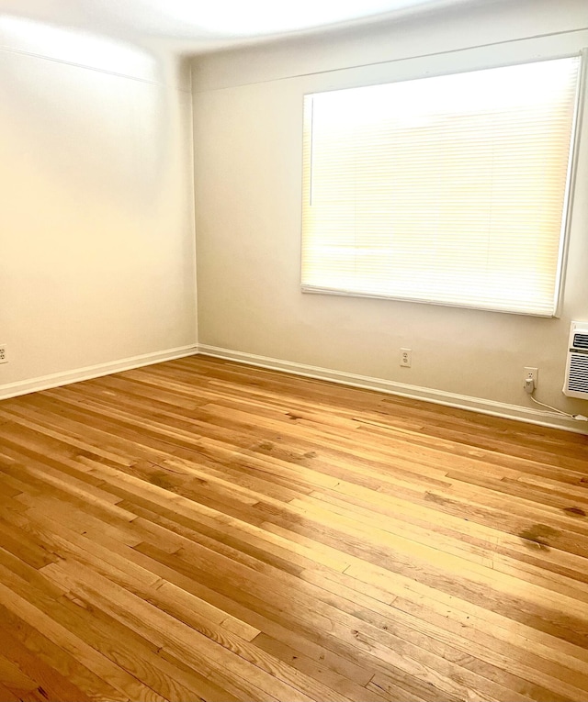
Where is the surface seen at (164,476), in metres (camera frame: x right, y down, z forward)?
(-0.66, 0.64, 2.96)

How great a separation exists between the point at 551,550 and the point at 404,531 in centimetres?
59

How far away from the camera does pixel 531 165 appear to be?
356 centimetres

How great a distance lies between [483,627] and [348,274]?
3009 mm

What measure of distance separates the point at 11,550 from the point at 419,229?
315 cm

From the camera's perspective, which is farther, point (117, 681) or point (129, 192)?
point (129, 192)

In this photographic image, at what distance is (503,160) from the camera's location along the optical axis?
12.0 ft

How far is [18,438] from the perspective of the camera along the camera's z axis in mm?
3424

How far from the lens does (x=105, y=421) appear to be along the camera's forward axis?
3732 mm

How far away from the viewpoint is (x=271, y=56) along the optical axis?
4609 millimetres

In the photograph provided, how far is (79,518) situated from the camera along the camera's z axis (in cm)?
253

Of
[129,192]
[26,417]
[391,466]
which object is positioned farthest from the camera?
[129,192]

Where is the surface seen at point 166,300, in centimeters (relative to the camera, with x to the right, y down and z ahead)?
(-116, -46, 529)

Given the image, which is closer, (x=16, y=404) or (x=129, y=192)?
(x=16, y=404)

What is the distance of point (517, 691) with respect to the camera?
1637 millimetres

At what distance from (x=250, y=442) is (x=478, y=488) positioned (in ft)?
4.28

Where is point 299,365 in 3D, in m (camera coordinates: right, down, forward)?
(0.05, 0.13, 4.92)

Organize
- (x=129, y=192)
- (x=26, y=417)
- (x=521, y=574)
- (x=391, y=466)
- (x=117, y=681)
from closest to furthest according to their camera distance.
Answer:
1. (x=117, y=681)
2. (x=521, y=574)
3. (x=391, y=466)
4. (x=26, y=417)
5. (x=129, y=192)

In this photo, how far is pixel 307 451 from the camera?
3.33 m

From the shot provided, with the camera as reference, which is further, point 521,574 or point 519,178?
point 519,178

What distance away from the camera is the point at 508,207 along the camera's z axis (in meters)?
3.69

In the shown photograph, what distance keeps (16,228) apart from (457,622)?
374 centimetres

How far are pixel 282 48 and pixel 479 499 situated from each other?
145 inches
